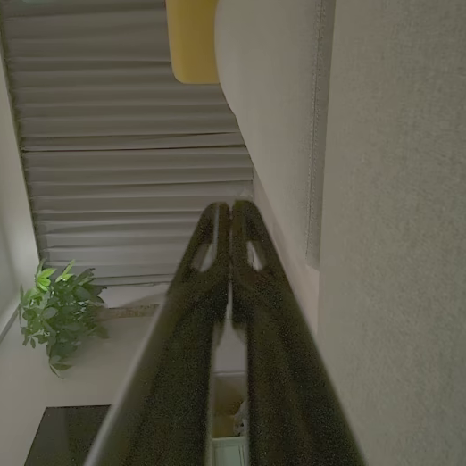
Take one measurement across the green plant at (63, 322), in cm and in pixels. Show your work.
Real size ≈ 73.1 cm
Edge pixels: (60, 273), (66, 368)
Apparent size = √((66 − 60)² + (368 − 273)²) = 95 px
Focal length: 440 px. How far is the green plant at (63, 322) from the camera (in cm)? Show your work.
Depth = focal length × real size / apparent size = 440 × 73.1 / 95 = 338.6 cm
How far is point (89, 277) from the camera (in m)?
3.496
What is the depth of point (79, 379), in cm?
324.3
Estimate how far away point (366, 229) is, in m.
0.287
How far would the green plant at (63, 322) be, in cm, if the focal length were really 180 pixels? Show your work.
Depth = focal length × real size / apparent size = 180 × 73.1 / 95 = 138.5 cm
